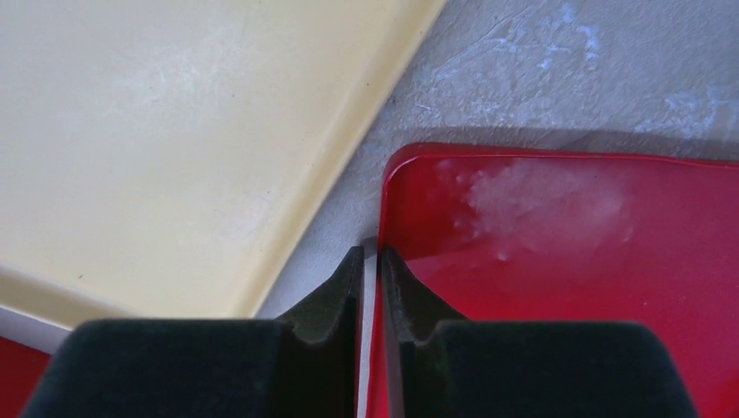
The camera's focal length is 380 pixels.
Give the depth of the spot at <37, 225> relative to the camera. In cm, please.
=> 15 cm
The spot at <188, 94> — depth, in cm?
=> 12 cm
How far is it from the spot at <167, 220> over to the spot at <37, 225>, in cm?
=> 5 cm
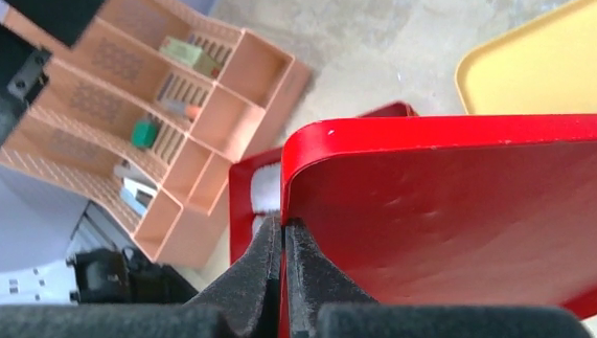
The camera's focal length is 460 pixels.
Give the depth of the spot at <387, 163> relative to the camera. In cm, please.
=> 14 cm
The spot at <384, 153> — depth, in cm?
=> 12 cm
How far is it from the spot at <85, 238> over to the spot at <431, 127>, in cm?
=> 84 cm
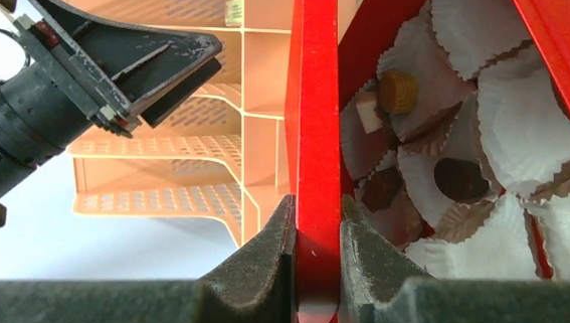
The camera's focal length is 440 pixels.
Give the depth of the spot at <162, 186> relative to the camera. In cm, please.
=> 68 cm
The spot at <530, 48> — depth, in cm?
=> 19 cm
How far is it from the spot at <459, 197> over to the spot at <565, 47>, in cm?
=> 13 cm
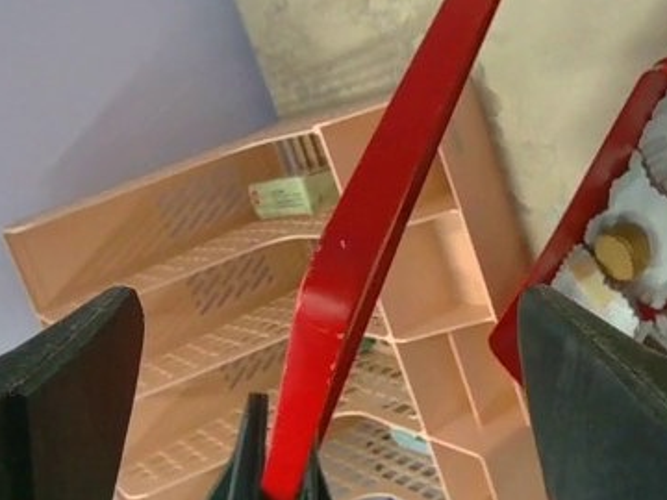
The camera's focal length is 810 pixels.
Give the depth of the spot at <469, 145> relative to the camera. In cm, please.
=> 53 cm
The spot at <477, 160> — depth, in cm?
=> 54 cm
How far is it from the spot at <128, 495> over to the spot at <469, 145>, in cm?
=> 43 cm
